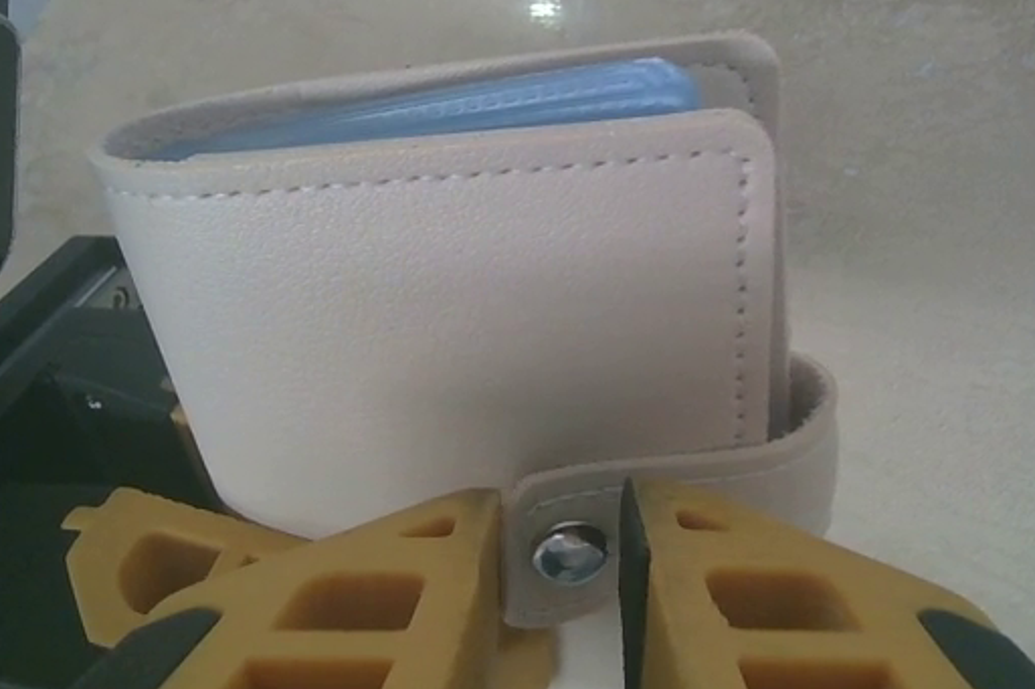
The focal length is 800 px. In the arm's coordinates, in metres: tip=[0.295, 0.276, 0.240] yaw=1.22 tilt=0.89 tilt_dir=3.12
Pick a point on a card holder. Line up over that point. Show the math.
Card holder: at (395, 324)
Where the gripper would land: (569, 520)
Gap right in the image ≈ -0.011 m
Gap up in the image ≈ 0.019 m
Image right, in the arm's axes = (cos(yaw), sin(yaw)) = (cos(1.22), sin(1.22)) = (0.344, 0.939)
Image up, in the arm's axes = (-sin(yaw), cos(yaw)) = (-0.939, 0.344)
Move = gap right × image right + gap up × image up = -0.011 × (0.344, 0.939) + 0.019 × (-0.939, 0.344) = (-0.022, -0.004) m
Target = tip + move = (0.295, 0.276) + (-0.022, -0.004) = (0.273, 0.272) m
Length of the move = √((-0.022)² + (-0.004)²) = 0.022 m
Lined up before moving (within 0.02 m)? 0.022 ≥ 0.02, so no
